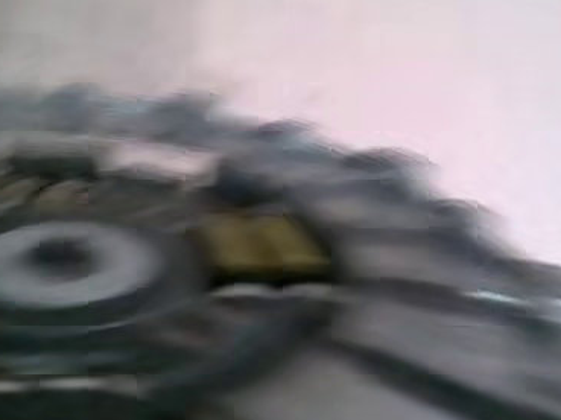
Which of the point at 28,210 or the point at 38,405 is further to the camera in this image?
the point at 28,210

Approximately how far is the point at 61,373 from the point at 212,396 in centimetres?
1.5

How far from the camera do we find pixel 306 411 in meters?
0.068

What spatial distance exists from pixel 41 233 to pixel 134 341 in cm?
2.3

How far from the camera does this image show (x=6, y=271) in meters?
0.071

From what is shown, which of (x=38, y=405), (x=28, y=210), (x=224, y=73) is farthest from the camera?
(x=224, y=73)

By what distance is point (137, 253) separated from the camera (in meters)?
0.077

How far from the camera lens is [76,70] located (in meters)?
0.137

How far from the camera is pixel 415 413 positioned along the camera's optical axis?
83 millimetres

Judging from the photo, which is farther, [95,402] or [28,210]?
[28,210]

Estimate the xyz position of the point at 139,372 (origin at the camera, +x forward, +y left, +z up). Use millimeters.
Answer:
(61, 14, -17)

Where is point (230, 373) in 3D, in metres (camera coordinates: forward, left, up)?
(0.064, 0.005, -0.018)

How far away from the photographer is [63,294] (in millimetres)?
69

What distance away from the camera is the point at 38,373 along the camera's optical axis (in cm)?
5.9

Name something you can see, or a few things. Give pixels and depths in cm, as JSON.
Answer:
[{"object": "lid", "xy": [101, 267], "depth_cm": 7.4}]

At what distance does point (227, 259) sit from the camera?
79mm

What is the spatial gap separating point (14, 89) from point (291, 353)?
9.2 cm
